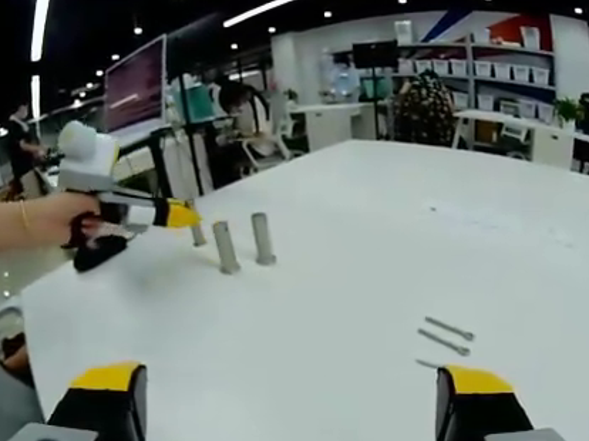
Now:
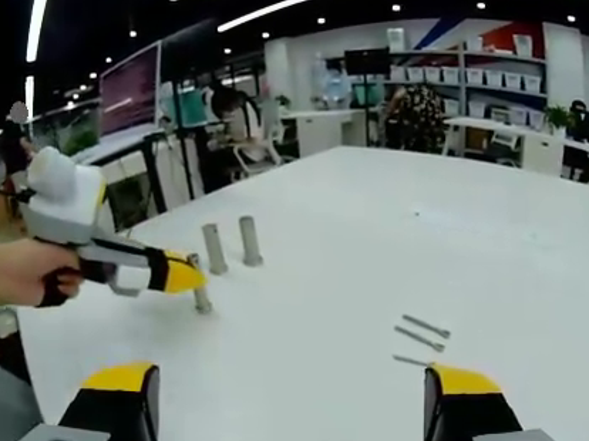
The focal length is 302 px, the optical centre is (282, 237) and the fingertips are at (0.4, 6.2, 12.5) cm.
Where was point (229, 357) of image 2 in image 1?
[241, 359]
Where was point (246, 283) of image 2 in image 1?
[259, 281]
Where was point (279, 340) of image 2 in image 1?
[294, 342]
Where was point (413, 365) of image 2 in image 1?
[435, 369]
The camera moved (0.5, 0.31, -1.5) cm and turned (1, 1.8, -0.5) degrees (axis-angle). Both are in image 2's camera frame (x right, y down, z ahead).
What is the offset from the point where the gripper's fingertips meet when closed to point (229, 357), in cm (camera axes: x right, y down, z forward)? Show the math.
In image 1: (241, 359)
Lens distortion: small
With the camera's turn undone = (241, 359) rotated by (-1, -1.8, 0.5) degrees = (230, 365)
Shift in y = 365 - 357 = 8 px, too small to triangulate
Depth ≈ 25.5 cm
Right of the camera ≈ -4.7 cm
Down from the camera ≈ 10.9 cm
Offset = (right, down, depth) - fingertips = (-4.7, 10.9, 25.5) - (0.4, 6.2, 12.5) = (-5.1, 4.7, 13.0) cm
If I closed now, would that point be between the fingertips? no
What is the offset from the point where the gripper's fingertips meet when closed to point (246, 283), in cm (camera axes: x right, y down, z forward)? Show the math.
In image 1: (259, 281)
Lens distortion: small
With the camera's turn undone = (259, 281) rotated by (-1, -1.8, 0.5) degrees = (249, 286)
Shift in x = 249 - 246 = 3 px, too small to triangulate
Depth ≈ 36.4 cm
Right of the camera = (x - centre x) · depth / focal length = (246 - 282) · 36.4 / 302 = -4.3 cm
Down from the camera = (y - centre y) · depth / focal length = (283 - 237) · 36.4 / 302 = 5.5 cm
Offset = (right, down, depth) - fingertips = (-4.3, 5.5, 36.4) - (0.4, 6.2, 12.5) = (-4.7, -0.7, 23.9) cm
If I closed now, would that point be between the fingertips? no
